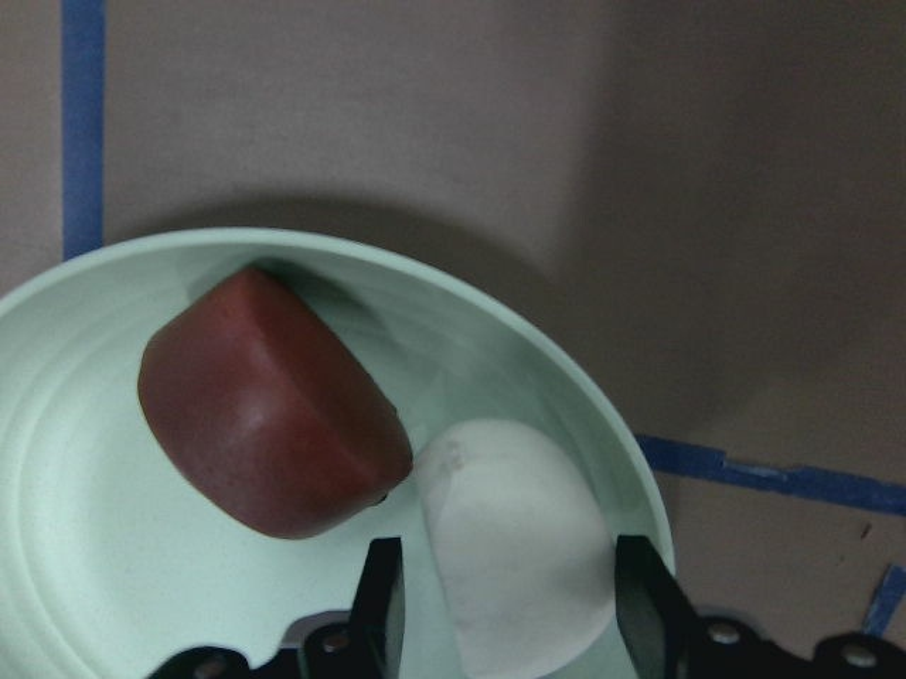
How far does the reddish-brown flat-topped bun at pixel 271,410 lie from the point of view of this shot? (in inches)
5.2 inches.
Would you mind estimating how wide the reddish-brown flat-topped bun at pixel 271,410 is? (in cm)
Close to 5.8 centimeters.
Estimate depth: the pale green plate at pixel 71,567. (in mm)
Estimated at 191 millimeters.
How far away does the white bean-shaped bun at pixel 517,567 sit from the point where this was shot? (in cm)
I'd estimate 14.7 centimeters.
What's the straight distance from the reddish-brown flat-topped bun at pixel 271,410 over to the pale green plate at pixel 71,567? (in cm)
It comes to 10.8 centimeters.
